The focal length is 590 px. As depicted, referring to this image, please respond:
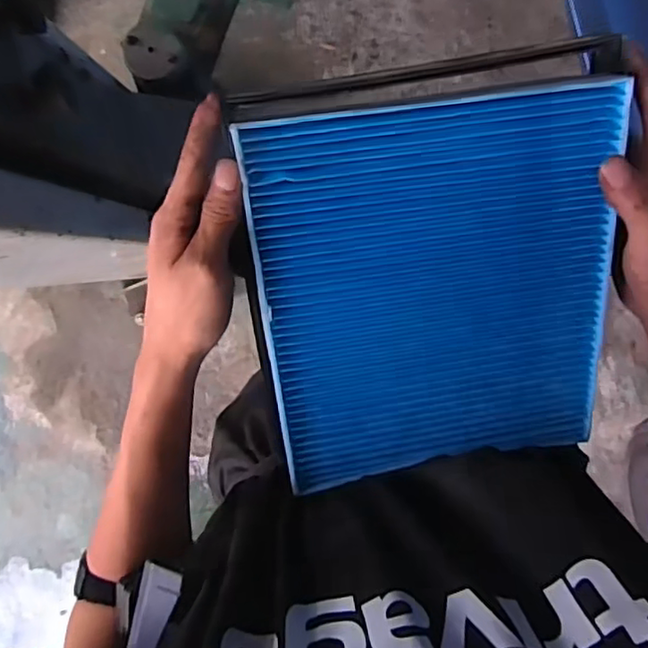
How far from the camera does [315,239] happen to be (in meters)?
0.350

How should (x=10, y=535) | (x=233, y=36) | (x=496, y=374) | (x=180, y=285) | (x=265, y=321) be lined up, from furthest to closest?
(x=10, y=535) → (x=233, y=36) → (x=496, y=374) → (x=265, y=321) → (x=180, y=285)

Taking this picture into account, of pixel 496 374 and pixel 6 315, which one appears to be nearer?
pixel 496 374

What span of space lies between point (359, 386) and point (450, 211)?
126 millimetres

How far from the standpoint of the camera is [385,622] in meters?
0.278

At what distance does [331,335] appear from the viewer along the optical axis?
37.5 cm

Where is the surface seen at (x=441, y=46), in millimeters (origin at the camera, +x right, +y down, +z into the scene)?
(266, -633, 1343)

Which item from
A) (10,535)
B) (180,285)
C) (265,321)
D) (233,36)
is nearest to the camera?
(180,285)

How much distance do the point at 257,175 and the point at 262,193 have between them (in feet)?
0.033

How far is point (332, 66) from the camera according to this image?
137.2cm

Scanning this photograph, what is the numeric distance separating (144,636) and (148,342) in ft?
0.549

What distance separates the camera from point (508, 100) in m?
0.323

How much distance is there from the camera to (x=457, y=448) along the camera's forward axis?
1.345ft

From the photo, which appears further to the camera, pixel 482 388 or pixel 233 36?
pixel 233 36

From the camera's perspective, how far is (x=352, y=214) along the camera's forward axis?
1.149 ft

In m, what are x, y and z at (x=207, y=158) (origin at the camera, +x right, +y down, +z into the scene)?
(-0.063, -0.090, 0.320)

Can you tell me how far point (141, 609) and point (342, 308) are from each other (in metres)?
0.212

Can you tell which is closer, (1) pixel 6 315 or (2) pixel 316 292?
(2) pixel 316 292

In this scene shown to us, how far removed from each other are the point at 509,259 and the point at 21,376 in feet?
4.674

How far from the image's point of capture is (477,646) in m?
0.267

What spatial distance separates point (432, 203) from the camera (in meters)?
0.354

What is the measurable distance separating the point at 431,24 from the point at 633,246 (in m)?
1.208

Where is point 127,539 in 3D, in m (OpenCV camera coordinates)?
(-0.119, 0.130, 0.360)
